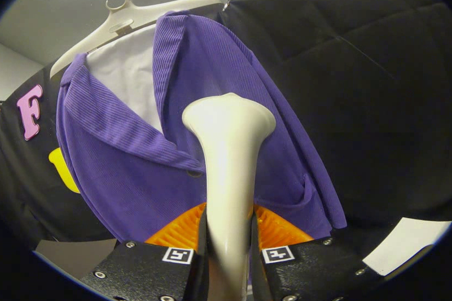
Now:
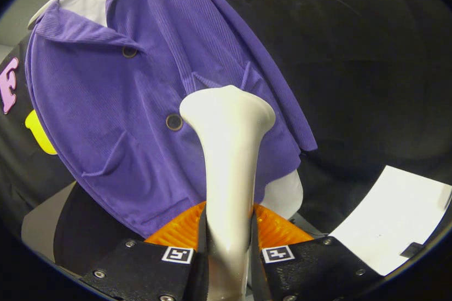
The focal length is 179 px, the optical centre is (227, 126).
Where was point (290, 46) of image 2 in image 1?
[325, 111]
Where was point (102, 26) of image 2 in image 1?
[156, 133]
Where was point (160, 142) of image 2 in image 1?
hidden
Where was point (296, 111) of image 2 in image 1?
[339, 211]
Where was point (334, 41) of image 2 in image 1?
[368, 109]
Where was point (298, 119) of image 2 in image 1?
[339, 215]
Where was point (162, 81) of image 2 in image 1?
hidden
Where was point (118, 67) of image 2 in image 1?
[182, 184]
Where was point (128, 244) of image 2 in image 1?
on the gripper
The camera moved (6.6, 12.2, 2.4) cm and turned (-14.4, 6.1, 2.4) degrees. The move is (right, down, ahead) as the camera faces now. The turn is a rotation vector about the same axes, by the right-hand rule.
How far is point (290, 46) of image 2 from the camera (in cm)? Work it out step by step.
In image 1: (325, 111)
Lens distortion: too large to triangulate
Estimated depth ~ 61.7 cm
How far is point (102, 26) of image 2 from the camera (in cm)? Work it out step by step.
In image 1: (156, 133)
Lens distortion: too large to triangulate
Estimated depth ~ 16.2 cm
